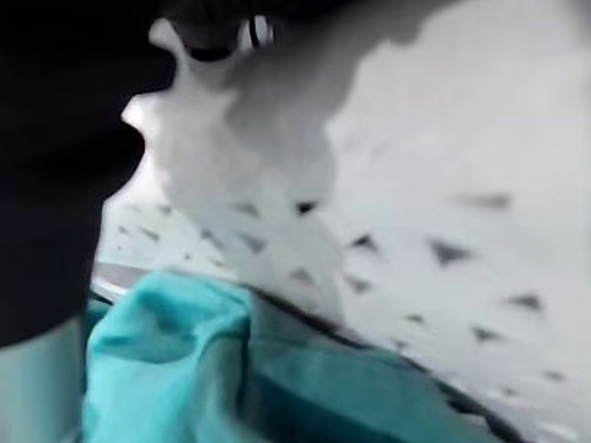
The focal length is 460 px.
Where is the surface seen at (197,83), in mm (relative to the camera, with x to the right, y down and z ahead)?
(-16, -23, 78)

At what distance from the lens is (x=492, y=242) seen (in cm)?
7.0

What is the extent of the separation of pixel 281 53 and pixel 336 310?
0.191 feet

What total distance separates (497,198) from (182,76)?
5.3 centimetres

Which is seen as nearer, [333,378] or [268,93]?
[268,93]

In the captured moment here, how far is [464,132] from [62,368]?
0.231 ft

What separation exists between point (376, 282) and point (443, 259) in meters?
0.016

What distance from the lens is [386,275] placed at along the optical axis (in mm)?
91

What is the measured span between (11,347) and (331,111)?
0.058m

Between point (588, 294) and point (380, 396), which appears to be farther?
point (380, 396)

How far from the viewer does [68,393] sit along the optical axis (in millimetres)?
74

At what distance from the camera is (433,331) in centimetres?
9.1

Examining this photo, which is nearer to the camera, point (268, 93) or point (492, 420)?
point (268, 93)

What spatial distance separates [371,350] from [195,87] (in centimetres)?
7.0

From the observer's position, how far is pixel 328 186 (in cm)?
7.9

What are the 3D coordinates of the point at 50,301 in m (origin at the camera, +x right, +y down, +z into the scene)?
(-0.034, 0.011, 0.064)

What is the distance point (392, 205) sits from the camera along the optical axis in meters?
0.077

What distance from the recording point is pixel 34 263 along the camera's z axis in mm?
59

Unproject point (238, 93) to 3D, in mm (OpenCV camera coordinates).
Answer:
(-9, -20, 75)

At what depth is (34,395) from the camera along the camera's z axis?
7.0 centimetres

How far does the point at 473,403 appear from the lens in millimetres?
103
